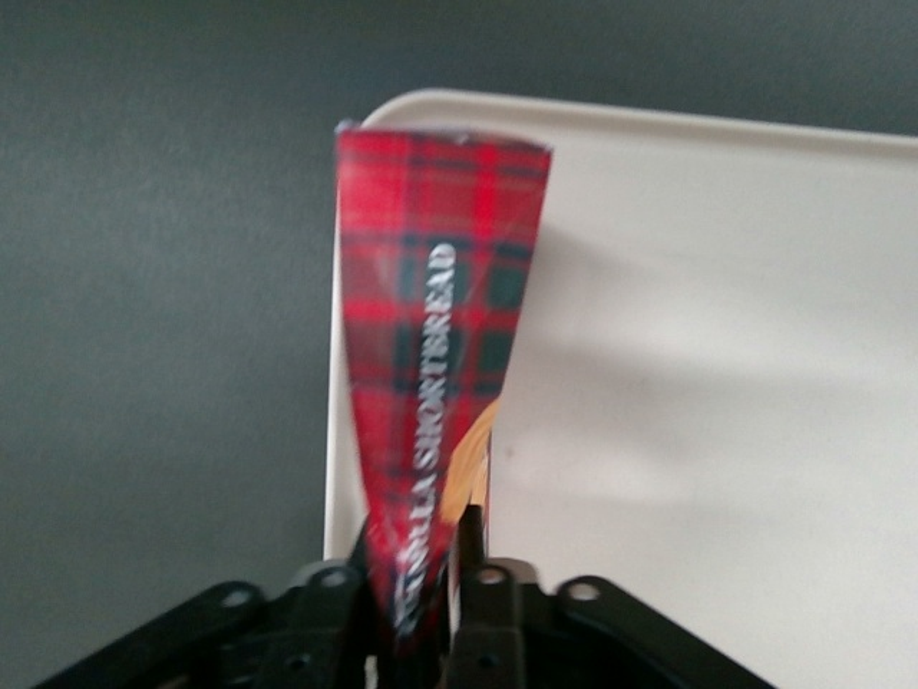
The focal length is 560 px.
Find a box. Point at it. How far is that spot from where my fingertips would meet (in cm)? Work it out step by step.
Where the fingertips would meet: at (421, 530), depth: about 16.3 cm
Box: at (438, 373), depth: about 10.1 cm
Ahead = object depth - fingertip depth = 10.1 - 16.3 = -6.2 cm
Right of the fingertips: about 0.8 cm
Down from the fingertips: about -4.8 cm
Distance = sqrt(ahead^2 + right^2 + down^2) = sqrt((-6.2)^2 + 0.8^2 + (-4.8)^2) = 7.9 cm
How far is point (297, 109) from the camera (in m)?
0.20
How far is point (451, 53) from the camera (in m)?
0.20
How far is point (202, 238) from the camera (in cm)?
20.2
